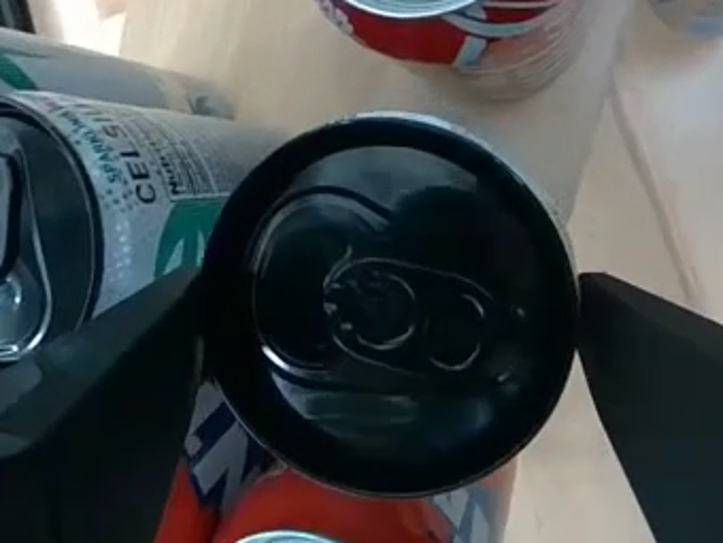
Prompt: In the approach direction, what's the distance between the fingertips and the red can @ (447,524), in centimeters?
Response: 2.0 centimeters

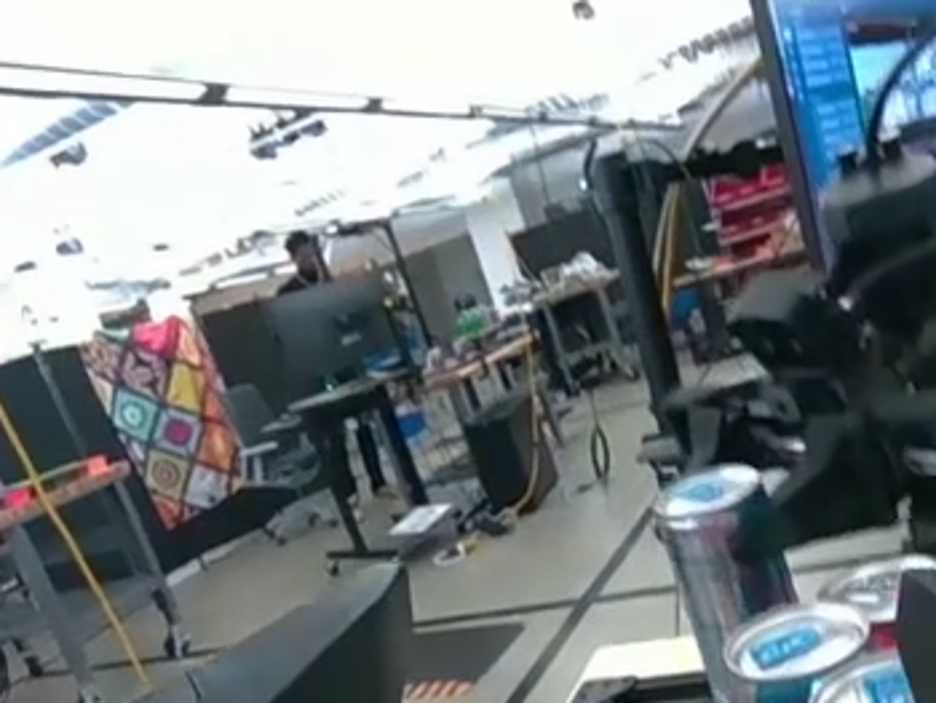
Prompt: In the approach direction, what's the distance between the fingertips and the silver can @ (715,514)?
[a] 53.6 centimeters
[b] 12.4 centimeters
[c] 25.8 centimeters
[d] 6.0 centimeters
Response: [c]

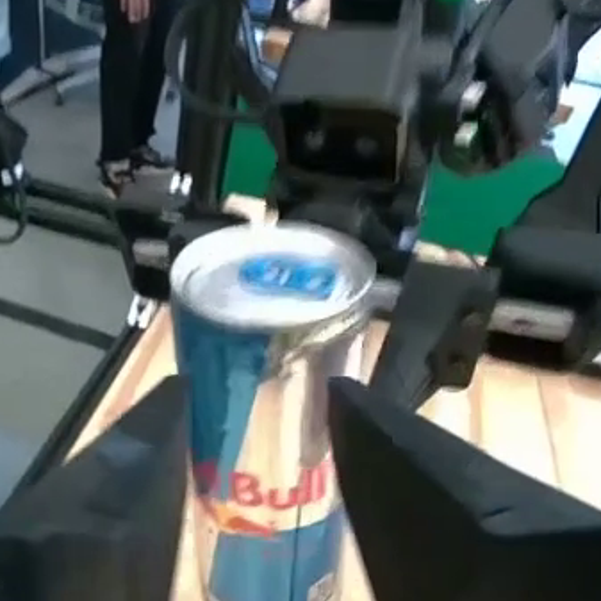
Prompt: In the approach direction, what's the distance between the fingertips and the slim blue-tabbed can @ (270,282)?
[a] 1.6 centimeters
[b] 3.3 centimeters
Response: [b]

